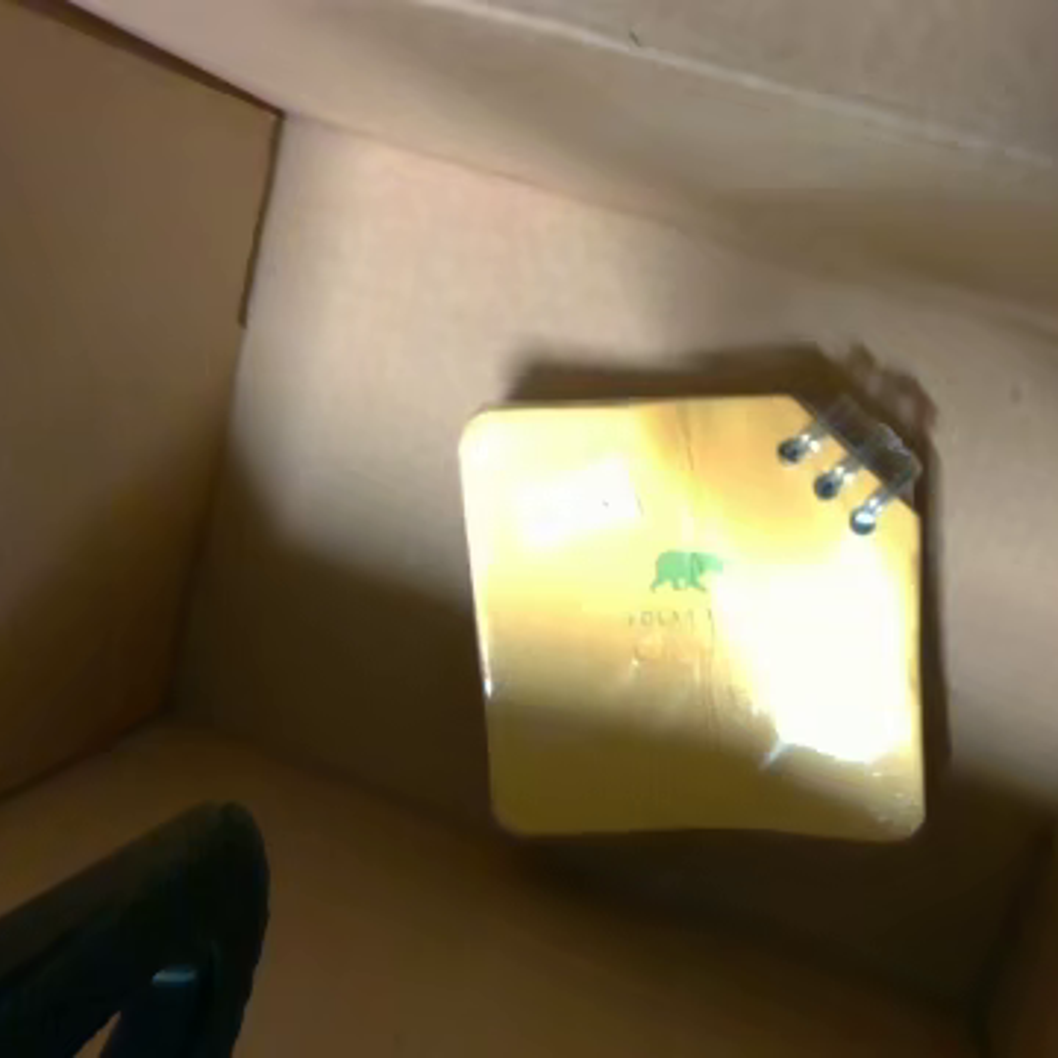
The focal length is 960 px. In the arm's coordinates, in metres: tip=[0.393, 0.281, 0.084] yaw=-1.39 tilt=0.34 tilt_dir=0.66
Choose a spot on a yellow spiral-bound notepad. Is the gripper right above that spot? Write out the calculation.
Yellow spiral-bound notepad: at (692, 592)
Spot straight below the gripper: (737, 663)
Error right in the image ≈ -0.009 m
Error up in the image ≈ 0.013 m
Image right, in the arm's axes = (cos(yaw), sin(yaw)) = (cos(-1.39), sin(-1.39)) = (0.180, -0.984)
Image up, in the arm's axes = (-sin(yaw), cos(yaw)) = (0.984, 0.180)
Move = error right × image right + error up × image up = -0.009 × (0.180, -0.984) + 0.013 × (0.984, 0.180) = (0.011, 0.011) m
Goal = tip + move = (0.393, 0.281) + (0.011, 0.011) = (0.404, 0.292) m
Distance to move = √(0.011² + 0.011²) = 0.016 m
Lined up (within 0.02 m)? 0.016 < 0.02, so yes
